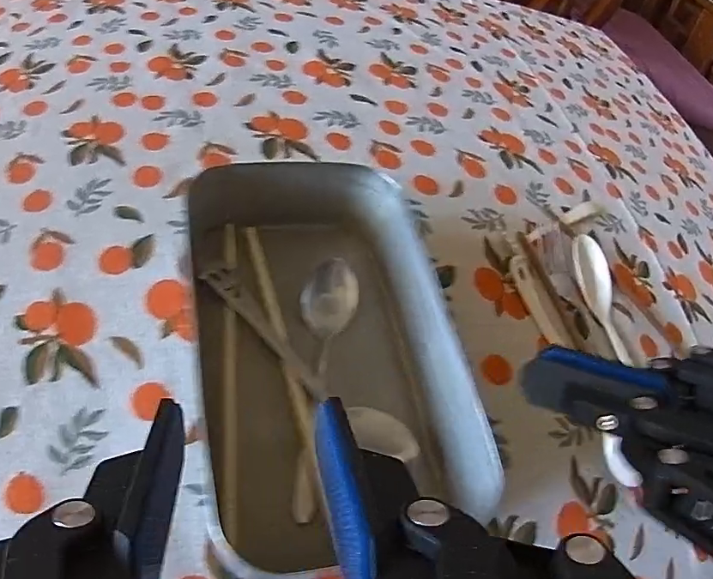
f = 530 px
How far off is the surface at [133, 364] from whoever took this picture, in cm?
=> 25.5
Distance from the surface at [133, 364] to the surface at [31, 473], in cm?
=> 8.0
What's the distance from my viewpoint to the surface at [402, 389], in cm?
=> 28.9
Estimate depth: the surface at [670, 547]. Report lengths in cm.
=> 27.2
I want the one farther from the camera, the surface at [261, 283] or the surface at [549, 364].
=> surface at [261, 283]
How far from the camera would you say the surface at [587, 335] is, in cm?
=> 35.0
